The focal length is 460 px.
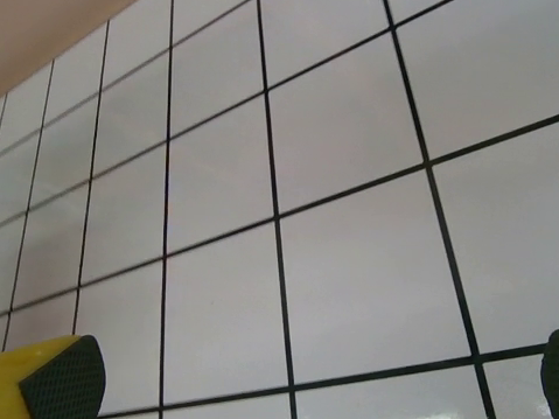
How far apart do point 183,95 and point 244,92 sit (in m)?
0.070

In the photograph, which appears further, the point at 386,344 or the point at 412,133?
the point at 412,133

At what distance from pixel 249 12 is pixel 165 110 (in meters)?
0.108

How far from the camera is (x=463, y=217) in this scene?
22.3cm

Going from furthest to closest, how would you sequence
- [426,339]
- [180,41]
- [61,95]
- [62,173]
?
1. [61,95]
2. [62,173]
3. [180,41]
4. [426,339]

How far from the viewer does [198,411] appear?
284 mm

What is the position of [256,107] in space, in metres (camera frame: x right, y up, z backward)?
(-0.017, 0.074, -0.333)

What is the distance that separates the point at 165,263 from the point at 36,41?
38.9 cm

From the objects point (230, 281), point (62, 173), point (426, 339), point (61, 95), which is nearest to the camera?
point (426, 339)

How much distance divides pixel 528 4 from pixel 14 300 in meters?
0.474

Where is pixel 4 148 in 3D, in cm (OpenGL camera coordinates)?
(-32.5, 7.2, -56.2)

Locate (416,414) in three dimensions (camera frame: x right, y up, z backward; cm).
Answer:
(6.3, -9.4, -21.1)

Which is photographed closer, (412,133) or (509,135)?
(509,135)

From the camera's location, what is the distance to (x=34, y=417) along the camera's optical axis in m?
0.078

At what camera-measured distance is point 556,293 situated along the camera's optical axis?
0.626ft

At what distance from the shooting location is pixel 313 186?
0.283m

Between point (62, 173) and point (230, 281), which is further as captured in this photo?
point (62, 173)

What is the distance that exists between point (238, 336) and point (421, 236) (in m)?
0.125

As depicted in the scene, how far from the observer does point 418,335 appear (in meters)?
0.221

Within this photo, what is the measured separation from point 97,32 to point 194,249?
329mm

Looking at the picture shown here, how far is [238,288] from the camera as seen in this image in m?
0.293

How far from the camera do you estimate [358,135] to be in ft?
0.899

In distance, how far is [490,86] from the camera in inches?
9.23
